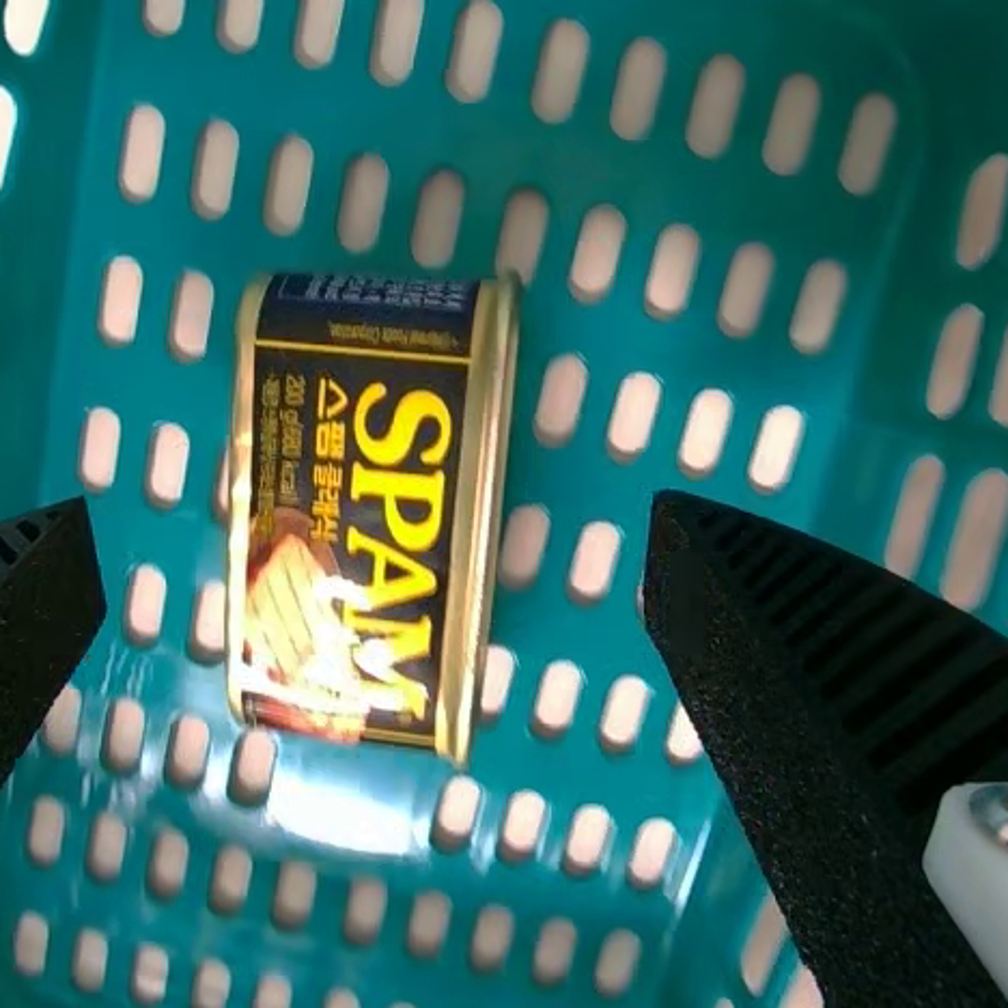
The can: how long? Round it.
4 in.
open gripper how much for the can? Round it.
2 in.
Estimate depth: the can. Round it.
6 in.
